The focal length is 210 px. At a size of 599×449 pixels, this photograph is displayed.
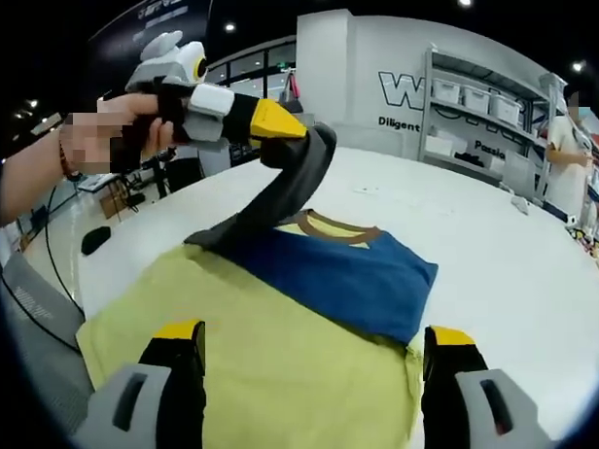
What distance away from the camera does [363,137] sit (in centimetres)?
104.7

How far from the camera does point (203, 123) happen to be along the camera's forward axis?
0.416 ft

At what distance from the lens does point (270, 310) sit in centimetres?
19.5

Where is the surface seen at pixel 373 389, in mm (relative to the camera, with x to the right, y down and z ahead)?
(58, 132, 117)

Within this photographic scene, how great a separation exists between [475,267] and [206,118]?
38.0 centimetres

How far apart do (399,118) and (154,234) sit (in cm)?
265.0

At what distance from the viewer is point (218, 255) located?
272mm

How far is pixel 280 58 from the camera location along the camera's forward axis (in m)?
2.654

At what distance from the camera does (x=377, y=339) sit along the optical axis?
15.9 centimetres

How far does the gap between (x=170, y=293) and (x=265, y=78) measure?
3.846 meters

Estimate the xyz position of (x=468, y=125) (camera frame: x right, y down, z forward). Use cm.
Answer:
(198.4, -122.4, 161.2)

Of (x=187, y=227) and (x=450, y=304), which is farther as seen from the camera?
(x=187, y=227)

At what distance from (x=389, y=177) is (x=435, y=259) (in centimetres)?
40.0

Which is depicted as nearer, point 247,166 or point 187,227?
point 187,227

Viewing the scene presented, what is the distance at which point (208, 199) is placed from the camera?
1.491 ft

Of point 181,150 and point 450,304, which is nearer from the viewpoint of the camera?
point 450,304

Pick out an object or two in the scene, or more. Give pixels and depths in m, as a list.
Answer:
- white wall [362, 78]: 2.013 m

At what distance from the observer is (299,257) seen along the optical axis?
262 millimetres
